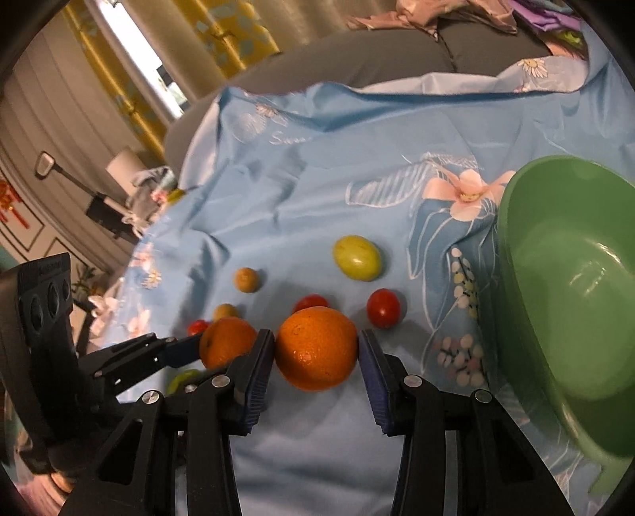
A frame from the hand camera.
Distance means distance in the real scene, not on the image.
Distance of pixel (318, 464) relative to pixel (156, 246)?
Roughly 44.7 cm.

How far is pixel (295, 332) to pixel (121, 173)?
Estimated: 122.9 cm.

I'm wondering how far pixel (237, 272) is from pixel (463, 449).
Roughly 24.4 cm in a straight line.

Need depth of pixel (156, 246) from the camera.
Approximately 39.7 cm.

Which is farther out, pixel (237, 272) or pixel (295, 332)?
I think pixel (237, 272).

